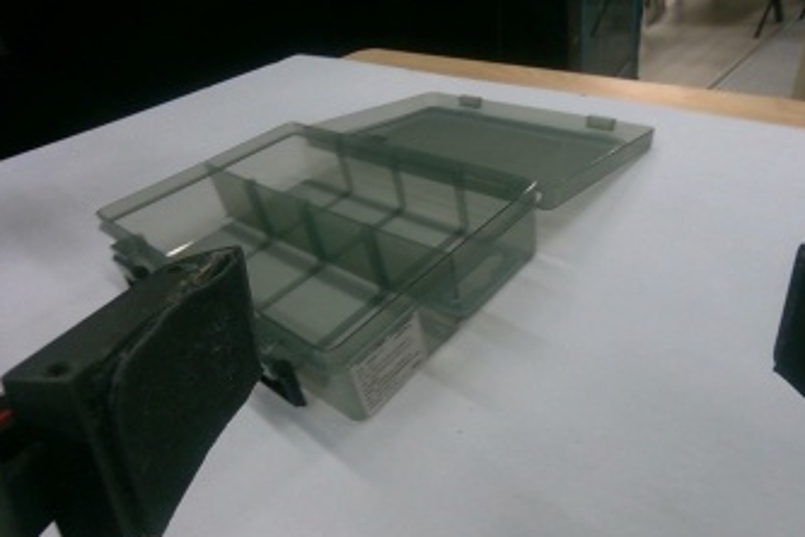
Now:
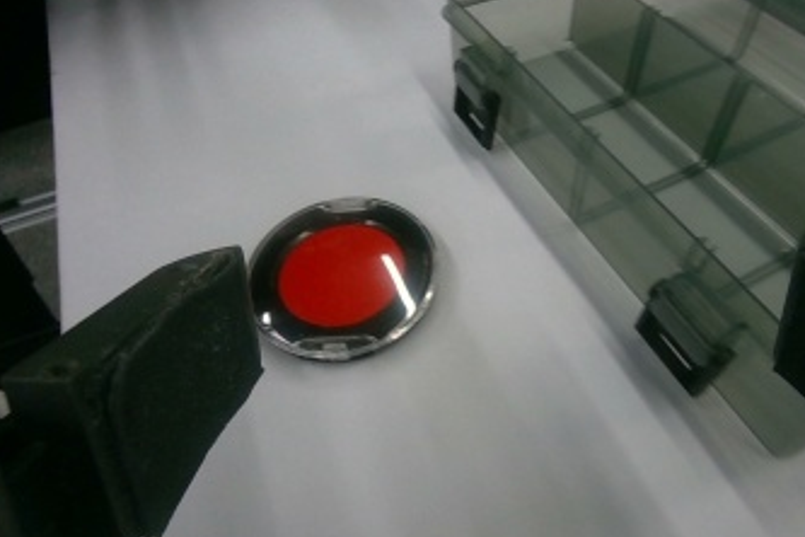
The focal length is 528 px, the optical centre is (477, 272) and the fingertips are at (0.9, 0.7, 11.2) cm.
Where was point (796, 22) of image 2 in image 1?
[363, 157]
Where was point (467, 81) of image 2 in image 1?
[122, 265]
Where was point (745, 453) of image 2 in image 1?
[341, 428]
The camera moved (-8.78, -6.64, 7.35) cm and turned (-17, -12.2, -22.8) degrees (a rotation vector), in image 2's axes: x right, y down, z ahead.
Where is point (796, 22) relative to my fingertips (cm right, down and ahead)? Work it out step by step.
In image 1: (363, 157)
Lens distortion: small
Corrected for the turn = (363, 157) rotated by (17, 12.2, 22.8) degrees = (561, -35)
Disparity in x = 561 - 796 = -235 px
Pixels from centre = 561 - 477 = 84 px
Depth = (focal length × move right - pixels from centre × move ahead) / disparity = (528 × (-8.78) - 84 × 7.35) / (-235) = (-4635.84 - 617.4) / (-235) = -5253.24 / (-235) = 22.4 cm
Right of the camera ≈ 13.7 cm
Down from the camera ≈ -10.7 cm
From the fingertips = (right, down, depth) - fingertips = (13.7, -10.7, 22.4) - (0.9, 0.7, 11.2) = (12.8, -11.4, 11.2) cm
Between the fingers? no
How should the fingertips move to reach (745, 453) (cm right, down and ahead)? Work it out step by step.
In image 1: (341, 428)
Lens distortion: small
Corrected for the turn = (341, 428) rotated by (17, 12.2, 22.8) degrees = (440, 229)
Disparity in x = 440 - 745 = -305 px
Pixels from centre = 440 - 477 = -37 px
Depth = (focal length × move right - pixels from centre × move ahead) / disparity = (528 × (-8.78) - (-37) × 7.35) / (-305) = (-4635.84 - (-271.95)) / (-305) = -4363.89 / (-305) = 14.3 cm
Right of the camera = (x - centre x) × depth / focal length = (745 - 477) × 14.3 / 528 = 7.3 cm
Down from the camera = (y - centre y) × depth / focal length = (453 - 272) × 14.3 / 528 = 4.9 cm
From the fingertips = (right, down, depth) - fingertips = (7.3, 4.9, 14.3) - (0.9, 0.7, 11.2) = (6.4, 4.2, 3.1) cm
Between the fingers? no
